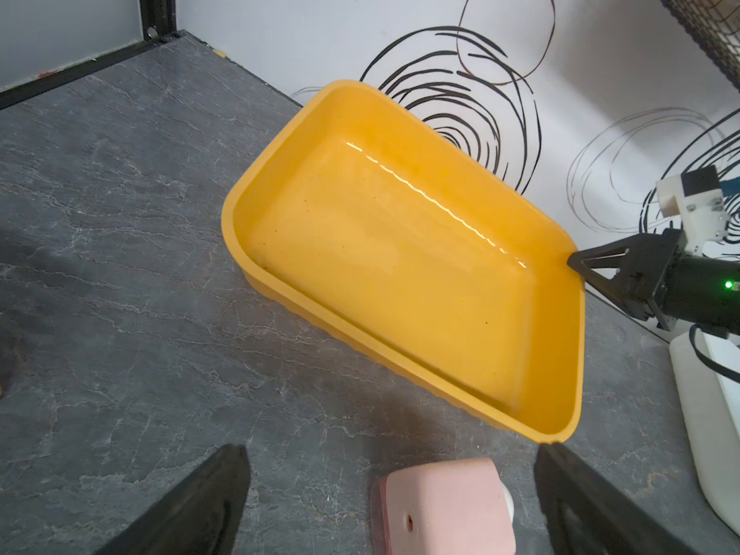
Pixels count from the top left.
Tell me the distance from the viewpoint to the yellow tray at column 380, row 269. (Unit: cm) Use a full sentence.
Along the camera's viewing axis, the yellow tray at column 380, row 269 is 32.4 cm out.

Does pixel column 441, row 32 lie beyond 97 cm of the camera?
No.

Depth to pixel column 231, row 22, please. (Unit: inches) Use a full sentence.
In this image, the depth of pixel column 231, row 22 is roughly 17.9 in.

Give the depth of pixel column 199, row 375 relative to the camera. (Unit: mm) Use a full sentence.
Along the camera's viewing axis, pixel column 199, row 375 is 233 mm out.

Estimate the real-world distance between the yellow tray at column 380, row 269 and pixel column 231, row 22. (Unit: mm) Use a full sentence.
In the real scene, the yellow tray at column 380, row 269 and pixel column 231, row 22 are separated by 410 mm, point to point.

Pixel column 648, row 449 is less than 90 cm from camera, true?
Yes.

